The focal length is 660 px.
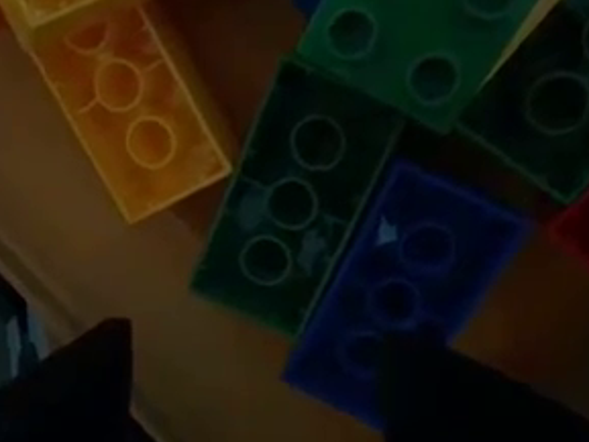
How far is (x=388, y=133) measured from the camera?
153mm

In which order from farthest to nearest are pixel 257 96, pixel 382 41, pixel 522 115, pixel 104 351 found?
pixel 257 96 → pixel 522 115 → pixel 382 41 → pixel 104 351

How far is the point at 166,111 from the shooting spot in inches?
6.37

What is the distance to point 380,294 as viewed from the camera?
0.162m

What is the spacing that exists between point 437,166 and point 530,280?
0.043 metres

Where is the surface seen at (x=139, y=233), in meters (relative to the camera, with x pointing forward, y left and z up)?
(0.179, 0.043, -0.003)

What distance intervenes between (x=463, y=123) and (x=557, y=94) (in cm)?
2.0

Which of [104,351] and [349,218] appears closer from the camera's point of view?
[104,351]

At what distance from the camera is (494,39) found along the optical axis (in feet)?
0.386

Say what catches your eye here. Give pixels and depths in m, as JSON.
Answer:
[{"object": "bricks", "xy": [459, 3], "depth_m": 0.116}]

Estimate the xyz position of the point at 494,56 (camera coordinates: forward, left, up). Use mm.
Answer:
(118, -33, 28)

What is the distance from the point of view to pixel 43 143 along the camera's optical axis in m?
0.169

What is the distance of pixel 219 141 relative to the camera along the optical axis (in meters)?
0.160

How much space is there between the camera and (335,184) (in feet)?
0.528

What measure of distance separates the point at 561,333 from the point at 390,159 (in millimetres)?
69

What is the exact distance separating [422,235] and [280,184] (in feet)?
0.115

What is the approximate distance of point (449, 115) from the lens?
4.84 inches

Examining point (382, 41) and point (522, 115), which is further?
point (522, 115)
